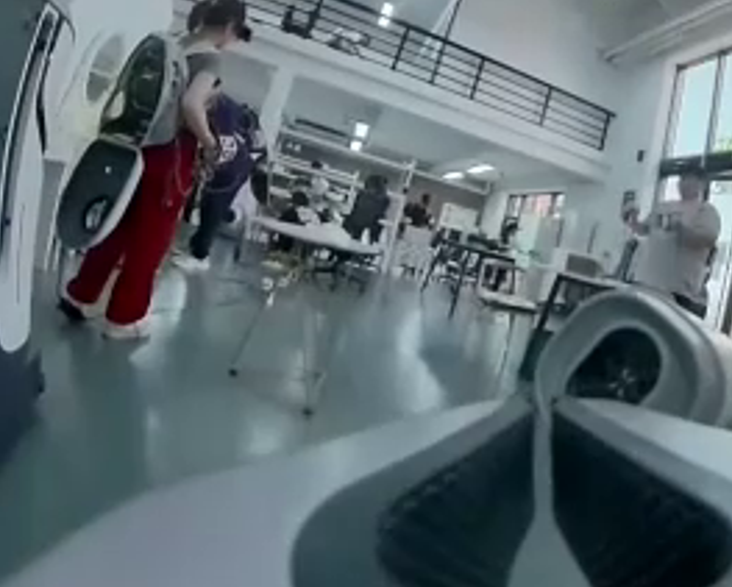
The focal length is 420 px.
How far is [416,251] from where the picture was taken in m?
6.056

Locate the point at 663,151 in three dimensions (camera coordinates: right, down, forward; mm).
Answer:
(4057, -1901, 4570)

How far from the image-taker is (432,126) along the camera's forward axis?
238.31 inches

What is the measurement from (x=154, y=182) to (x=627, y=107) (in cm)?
643.9

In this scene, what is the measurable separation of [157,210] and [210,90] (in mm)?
530

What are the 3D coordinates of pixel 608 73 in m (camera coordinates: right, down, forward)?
(3.868, -3.684, 5.533)

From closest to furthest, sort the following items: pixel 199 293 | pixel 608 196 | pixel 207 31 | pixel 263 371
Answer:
pixel 207 31 → pixel 263 371 → pixel 199 293 → pixel 608 196

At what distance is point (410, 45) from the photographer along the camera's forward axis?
5603 millimetres

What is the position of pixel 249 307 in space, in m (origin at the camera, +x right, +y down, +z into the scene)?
(-0.755, 0.099, 2.937)

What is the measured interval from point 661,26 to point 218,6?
5.671 metres

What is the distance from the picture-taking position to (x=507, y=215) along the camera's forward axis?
6.535 meters

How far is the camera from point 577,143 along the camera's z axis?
5.515 meters

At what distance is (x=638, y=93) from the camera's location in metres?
4.942

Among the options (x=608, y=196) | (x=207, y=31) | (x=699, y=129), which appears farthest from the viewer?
(x=608, y=196)

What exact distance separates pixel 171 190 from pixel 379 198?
2.380 metres

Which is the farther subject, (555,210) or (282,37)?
(555,210)

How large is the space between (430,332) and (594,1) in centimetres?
625.5

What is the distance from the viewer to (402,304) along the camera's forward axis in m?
4.191

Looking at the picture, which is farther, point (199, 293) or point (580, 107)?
point (580, 107)

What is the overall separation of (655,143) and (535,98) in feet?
6.621

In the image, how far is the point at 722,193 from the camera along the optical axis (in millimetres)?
3629

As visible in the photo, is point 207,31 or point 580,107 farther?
point 580,107

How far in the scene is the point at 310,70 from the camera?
5115 millimetres
